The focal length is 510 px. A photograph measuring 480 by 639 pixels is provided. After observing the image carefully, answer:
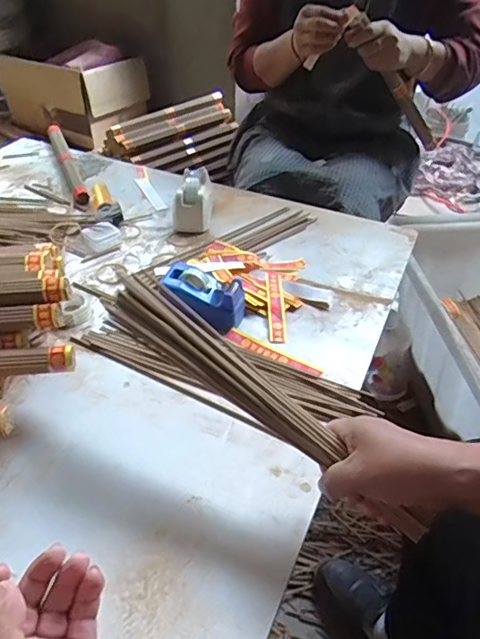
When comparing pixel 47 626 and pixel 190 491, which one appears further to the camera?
pixel 190 491

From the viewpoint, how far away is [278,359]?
0.58 meters

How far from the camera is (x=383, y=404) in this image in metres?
1.07

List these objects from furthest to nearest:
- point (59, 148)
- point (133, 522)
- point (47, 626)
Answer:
point (59, 148) > point (133, 522) > point (47, 626)

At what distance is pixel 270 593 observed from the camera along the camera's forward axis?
0.40m

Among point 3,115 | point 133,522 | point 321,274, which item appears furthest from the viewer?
point 3,115

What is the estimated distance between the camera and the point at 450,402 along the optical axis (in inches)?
32.17

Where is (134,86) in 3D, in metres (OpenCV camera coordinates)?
(-0.401, -0.890, 1.951)

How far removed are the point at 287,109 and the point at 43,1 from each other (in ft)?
4.75

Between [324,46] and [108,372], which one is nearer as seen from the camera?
[108,372]

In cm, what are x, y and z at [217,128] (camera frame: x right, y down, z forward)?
(-5.6, -46.7, 125.0)

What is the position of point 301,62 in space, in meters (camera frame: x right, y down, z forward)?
(0.112, -0.468, 0.930)

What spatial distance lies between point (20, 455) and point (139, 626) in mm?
196

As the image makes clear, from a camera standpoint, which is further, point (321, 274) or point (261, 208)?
point (261, 208)

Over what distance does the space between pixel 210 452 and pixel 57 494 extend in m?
0.14

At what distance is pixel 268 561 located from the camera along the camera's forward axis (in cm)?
41.4

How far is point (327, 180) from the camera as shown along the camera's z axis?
883mm

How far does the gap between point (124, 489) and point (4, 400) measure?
175mm

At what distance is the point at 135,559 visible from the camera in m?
0.41

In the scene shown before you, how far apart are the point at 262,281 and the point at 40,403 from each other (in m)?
0.30

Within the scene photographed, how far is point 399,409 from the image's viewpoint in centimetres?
104.9

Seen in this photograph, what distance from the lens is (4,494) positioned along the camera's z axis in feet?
1.48

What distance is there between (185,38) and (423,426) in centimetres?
169.7
